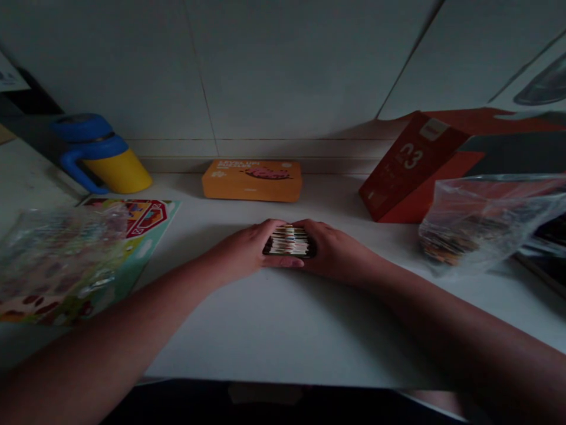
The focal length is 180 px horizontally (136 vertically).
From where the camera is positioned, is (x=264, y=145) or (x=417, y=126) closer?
(x=417, y=126)

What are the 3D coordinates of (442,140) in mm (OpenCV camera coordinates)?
(206, -125, 273)

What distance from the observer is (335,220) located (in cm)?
41.5

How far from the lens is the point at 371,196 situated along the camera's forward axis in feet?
1.403

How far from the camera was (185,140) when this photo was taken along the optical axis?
408 millimetres

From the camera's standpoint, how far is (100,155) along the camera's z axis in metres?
0.310

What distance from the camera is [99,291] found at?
0.794 ft

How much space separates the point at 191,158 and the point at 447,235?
57.3cm

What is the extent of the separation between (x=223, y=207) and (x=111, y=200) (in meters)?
0.277

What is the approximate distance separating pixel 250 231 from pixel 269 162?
28.2 centimetres

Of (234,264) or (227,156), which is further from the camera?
(227,156)

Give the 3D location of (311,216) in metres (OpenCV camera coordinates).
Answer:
(0.061, 0.011, 0.420)

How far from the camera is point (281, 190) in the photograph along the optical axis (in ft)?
1.342

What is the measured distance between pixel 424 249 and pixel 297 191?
26.1cm

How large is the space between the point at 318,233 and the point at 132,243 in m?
0.339

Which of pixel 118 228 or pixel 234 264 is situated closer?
pixel 234 264

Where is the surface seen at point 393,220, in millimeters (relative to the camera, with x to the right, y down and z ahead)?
(208, 21, 387)

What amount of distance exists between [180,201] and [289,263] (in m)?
0.316

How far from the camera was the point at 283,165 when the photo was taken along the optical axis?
44.9 centimetres

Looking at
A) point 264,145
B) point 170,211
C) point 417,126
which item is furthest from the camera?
point 264,145

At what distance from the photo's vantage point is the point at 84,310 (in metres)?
0.223

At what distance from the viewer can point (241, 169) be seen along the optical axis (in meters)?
0.420

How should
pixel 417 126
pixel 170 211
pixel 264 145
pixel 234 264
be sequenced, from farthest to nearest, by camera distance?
pixel 264 145 → pixel 170 211 → pixel 417 126 → pixel 234 264
